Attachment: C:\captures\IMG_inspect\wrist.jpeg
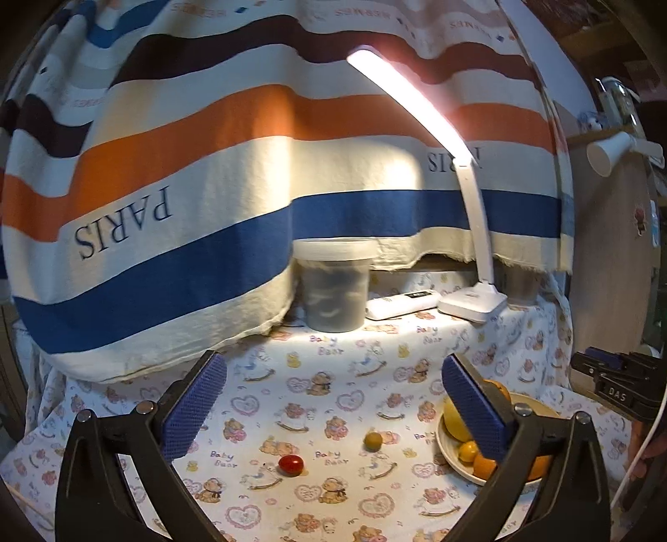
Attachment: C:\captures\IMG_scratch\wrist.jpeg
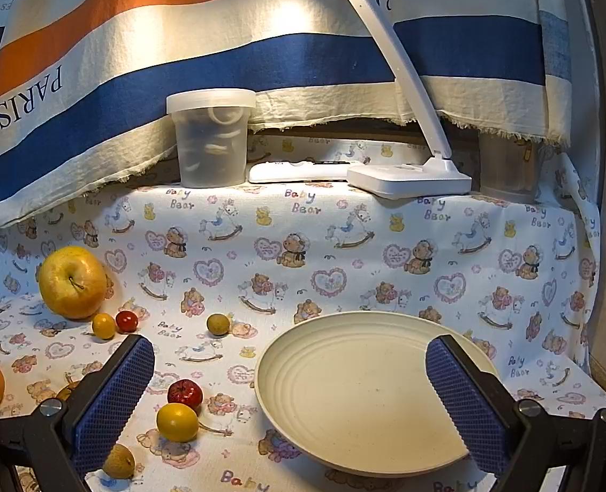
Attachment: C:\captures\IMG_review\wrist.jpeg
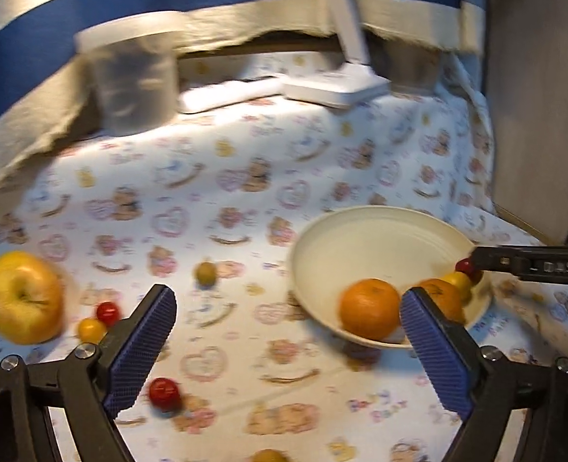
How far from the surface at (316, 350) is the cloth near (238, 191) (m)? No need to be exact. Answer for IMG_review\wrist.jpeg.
0.17 meters
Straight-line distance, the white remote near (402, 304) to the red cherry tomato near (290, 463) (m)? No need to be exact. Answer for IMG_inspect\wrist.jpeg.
0.26 meters
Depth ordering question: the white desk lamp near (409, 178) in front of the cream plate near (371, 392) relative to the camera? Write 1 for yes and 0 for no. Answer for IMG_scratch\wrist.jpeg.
0
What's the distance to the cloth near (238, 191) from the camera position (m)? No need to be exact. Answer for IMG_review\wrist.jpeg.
0.30 meters
